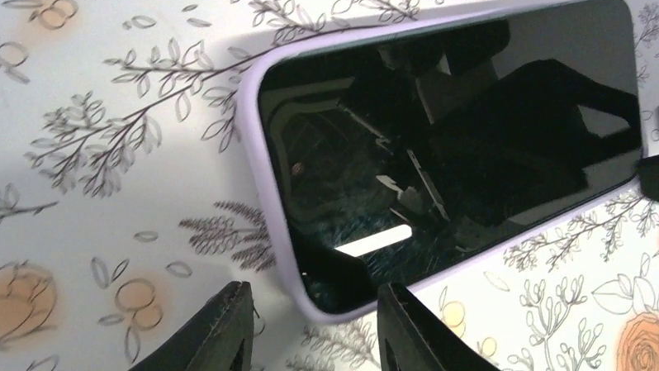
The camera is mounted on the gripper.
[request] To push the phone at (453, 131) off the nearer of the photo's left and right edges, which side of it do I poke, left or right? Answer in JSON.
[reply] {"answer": "left"}
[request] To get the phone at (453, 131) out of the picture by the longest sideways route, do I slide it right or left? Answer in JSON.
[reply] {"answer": "left"}
